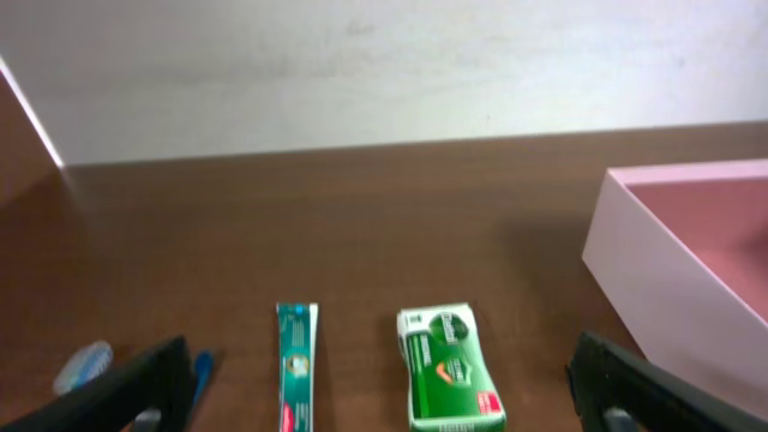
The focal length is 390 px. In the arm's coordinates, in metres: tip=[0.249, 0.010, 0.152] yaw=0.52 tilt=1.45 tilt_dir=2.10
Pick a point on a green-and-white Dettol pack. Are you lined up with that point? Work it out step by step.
Green-and-white Dettol pack: at (454, 402)
Where the gripper would land if lowered straight down: below the image
Gap right in the image ≈ 0.033 m
Gap up in the image ≈ 0.069 m
Image right, in the arm's axes = (cos(yaw), sin(yaw)) = (cos(0.52), sin(0.52)) = (0.868, 0.497)
Image up, in the arm's axes = (-sin(yaw), cos(yaw)) = (-0.497, 0.868)
Move = gap right · image right + gap up · image up = 0.033 · (0.868, 0.497) + 0.069 · (-0.497, 0.868) = (-0.006, 0.076) m
Target = tip + move = (0.249, 0.010) + (-0.006, 0.076) = (0.243, 0.086) m
Length of the move = √((-0.006)² + 0.076²) = 0.076 m
Lined up (within 0.02 m)? 0.076 ≥ 0.02, so no
